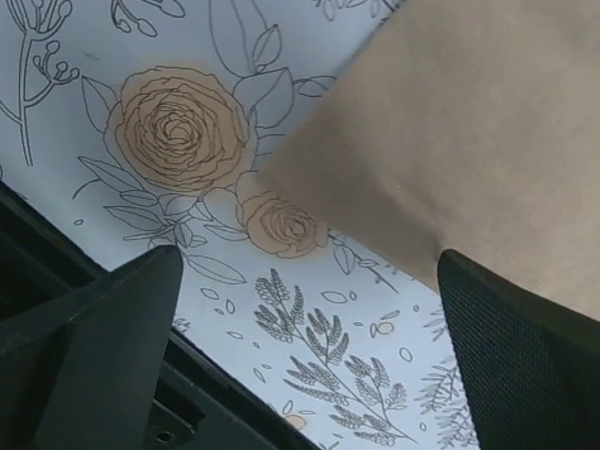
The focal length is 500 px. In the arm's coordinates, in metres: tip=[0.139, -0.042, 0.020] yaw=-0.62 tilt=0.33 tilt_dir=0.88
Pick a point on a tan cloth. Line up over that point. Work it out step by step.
Tan cloth: at (528, 123)
Going straight down, the gripper lands at: (304, 243)
Gap right in the picture ≈ 0.061 m
Gap up in the picture ≈ 0.042 m
Picture right, in the arm's axes = (cos(yaw), sin(yaw)) = (cos(-0.62), sin(-0.62)) = (0.814, -0.581)
Picture up, in the arm's axes = (-sin(yaw), cos(yaw)) = (0.581, 0.814)
Move = gap right * picture right + gap up * picture up = 0.061 * (0.814, -0.581) + 0.042 * (0.581, 0.814) = (0.074, -0.001) m
Goal = tip + move = (0.139, -0.042) + (0.074, -0.001) = (0.213, -0.043) m
Length of the move = sqrt(0.074^2 + (-0.001)^2) = 0.074 m
Lined up before moving (within 0.02 m)? 0.074 >= 0.02, so no
